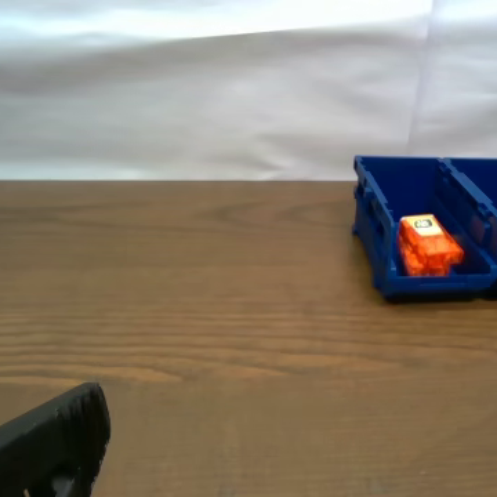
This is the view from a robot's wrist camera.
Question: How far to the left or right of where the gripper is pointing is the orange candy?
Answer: Right 8.4 centimetres

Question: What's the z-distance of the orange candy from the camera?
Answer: 39.8 centimetres

